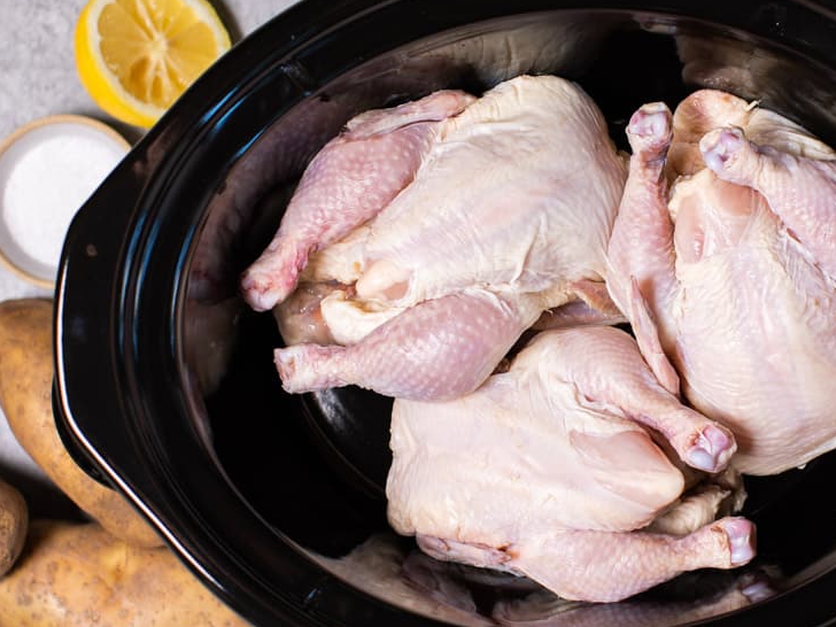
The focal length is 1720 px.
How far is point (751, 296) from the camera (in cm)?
56.2
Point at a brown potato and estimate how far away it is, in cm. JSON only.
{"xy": [117, 614], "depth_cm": 70.1}
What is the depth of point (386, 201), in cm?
58.1
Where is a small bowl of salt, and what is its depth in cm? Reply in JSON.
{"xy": [44, 188], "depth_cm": 72.0}
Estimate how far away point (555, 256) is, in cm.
58.2
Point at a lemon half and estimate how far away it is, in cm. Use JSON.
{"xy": [145, 44], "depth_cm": 70.0}
